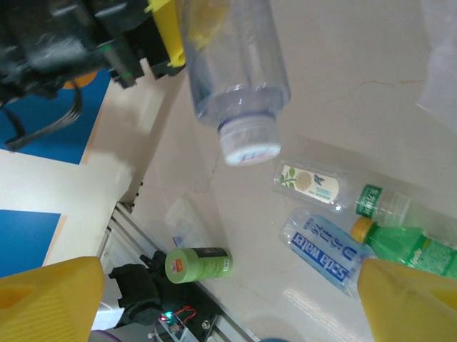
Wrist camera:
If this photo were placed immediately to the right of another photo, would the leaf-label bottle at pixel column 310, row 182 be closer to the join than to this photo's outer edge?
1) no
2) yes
1
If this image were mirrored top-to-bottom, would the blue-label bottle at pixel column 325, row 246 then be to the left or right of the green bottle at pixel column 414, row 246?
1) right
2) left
2
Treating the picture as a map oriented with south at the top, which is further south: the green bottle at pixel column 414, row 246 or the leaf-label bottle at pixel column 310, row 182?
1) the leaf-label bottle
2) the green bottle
1
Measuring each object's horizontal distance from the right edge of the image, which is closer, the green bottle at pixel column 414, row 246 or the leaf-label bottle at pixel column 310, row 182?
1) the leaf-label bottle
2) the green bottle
2
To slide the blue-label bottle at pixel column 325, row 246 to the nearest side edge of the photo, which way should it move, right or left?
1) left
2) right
2
